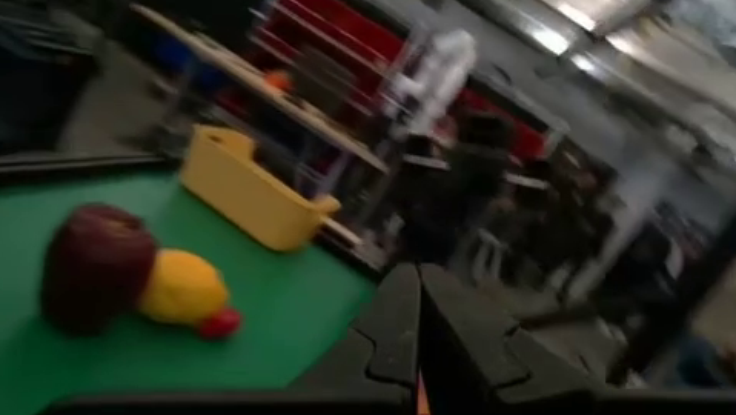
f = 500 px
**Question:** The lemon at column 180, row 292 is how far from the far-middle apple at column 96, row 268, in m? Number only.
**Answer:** 0.079

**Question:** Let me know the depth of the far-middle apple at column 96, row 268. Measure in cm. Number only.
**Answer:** 31.5

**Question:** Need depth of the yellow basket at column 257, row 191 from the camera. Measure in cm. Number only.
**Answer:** 63.6

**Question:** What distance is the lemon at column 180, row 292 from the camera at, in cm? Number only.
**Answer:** 38.3

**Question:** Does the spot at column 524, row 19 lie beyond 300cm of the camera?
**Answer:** Yes.

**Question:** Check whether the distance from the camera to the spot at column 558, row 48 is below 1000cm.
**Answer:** Yes.

